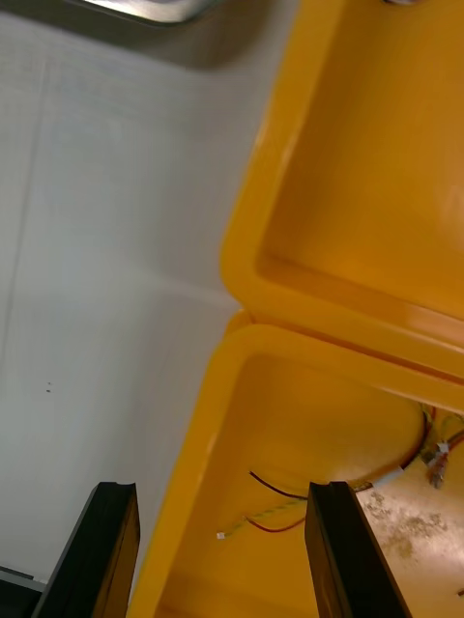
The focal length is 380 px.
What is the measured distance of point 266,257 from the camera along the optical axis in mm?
232

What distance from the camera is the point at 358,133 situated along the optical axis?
0.21 metres

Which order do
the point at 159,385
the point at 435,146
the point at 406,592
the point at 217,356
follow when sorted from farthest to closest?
the point at 406,592 > the point at 159,385 > the point at 435,146 > the point at 217,356

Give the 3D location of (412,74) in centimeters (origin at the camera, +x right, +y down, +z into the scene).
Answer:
(10.2, -12.6, 20.3)

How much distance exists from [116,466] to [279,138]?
0.25 meters

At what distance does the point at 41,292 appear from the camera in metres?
0.25

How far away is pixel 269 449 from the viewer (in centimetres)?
27.1

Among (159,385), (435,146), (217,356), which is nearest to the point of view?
(217,356)

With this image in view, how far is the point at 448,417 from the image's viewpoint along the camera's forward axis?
0.25 meters

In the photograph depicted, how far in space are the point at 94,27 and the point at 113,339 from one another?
183 mm

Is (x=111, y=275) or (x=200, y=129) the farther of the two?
(x=111, y=275)

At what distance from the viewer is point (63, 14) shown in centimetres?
20.8

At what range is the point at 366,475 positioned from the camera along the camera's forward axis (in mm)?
271

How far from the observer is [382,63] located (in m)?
0.20

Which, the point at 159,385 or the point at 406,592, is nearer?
the point at 159,385

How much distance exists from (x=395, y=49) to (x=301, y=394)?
0.21m

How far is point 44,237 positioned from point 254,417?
0.18 m

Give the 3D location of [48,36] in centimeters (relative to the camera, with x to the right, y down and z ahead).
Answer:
(-9.8, -15.3, 21.2)

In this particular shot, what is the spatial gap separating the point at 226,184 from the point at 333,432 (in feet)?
0.59

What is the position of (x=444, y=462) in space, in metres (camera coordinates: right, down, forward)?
(0.152, 0.106, 0.261)

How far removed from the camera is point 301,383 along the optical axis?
25.6 centimetres

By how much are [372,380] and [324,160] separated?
0.12 metres

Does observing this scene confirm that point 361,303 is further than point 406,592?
No
